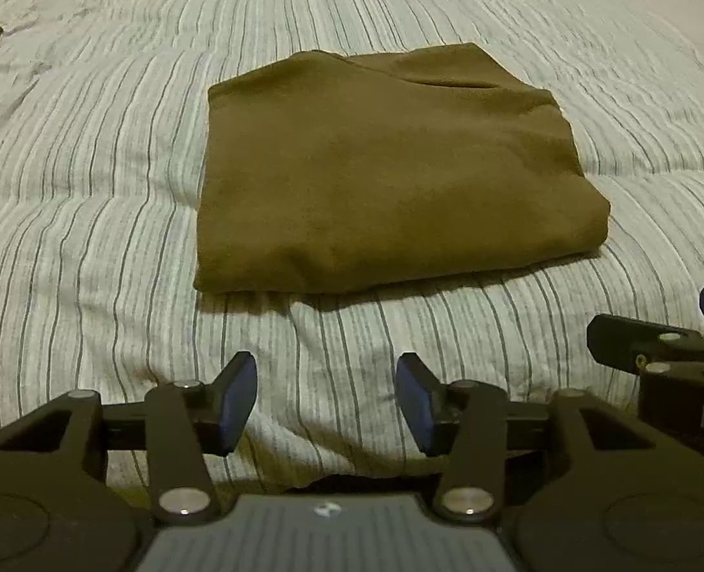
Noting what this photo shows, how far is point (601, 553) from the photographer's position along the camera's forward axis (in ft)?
0.158

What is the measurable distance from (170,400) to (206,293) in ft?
0.529

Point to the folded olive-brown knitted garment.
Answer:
[388,175]

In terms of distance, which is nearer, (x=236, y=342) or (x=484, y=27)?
(x=236, y=342)

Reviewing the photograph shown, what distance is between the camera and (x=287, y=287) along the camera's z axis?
0.239 metres

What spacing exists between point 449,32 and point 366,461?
0.484 meters

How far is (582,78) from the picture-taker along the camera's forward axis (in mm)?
444

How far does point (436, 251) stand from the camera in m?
0.237

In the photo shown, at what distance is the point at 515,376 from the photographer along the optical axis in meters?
0.227

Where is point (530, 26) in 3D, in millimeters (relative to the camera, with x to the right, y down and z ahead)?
(234, -332, 531)

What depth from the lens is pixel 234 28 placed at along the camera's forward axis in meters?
0.505

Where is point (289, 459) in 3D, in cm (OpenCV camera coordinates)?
(-2.8, 8.1, 21.4)

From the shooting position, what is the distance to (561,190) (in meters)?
0.262

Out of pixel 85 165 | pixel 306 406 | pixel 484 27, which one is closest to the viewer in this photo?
pixel 306 406

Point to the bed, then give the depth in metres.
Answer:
(13,221), 0.277 metres

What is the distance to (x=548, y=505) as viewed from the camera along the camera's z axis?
0.059 metres

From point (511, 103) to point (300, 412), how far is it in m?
0.234

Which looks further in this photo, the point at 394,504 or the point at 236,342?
the point at 236,342
